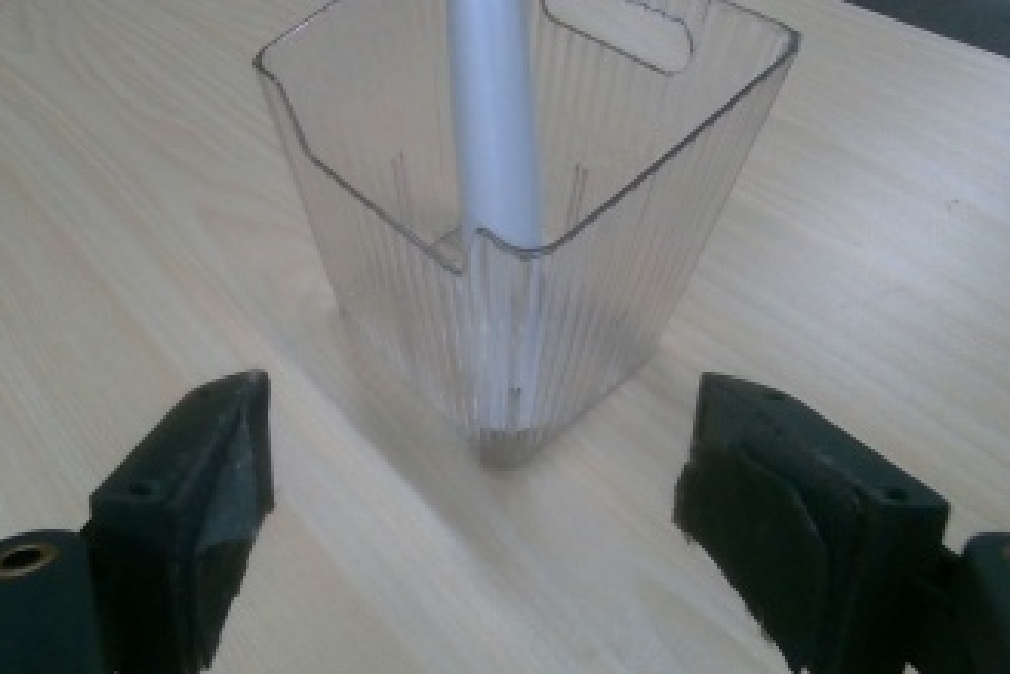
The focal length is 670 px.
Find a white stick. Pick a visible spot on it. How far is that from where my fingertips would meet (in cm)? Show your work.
Where the fingertips would meet: pixel (470, 408), depth ≈ 11.2 cm
White stick: pixel (506, 93), depth ≈ 19.1 cm
Forward = object depth - fingertip depth = 19.1 - 11.2 = 7.9 cm
Right of the fingertips ≈ 1.7 cm
Down from the fingertips ≈ -8.5 cm
Distance = sqrt(forward^2 + right^2 + down^2) = sqrt(7.9^2 + 1.7^2 + (-8.5)^2) = 11.7 cm
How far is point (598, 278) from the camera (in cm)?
15.8
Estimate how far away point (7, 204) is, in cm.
31.9
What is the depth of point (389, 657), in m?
0.194
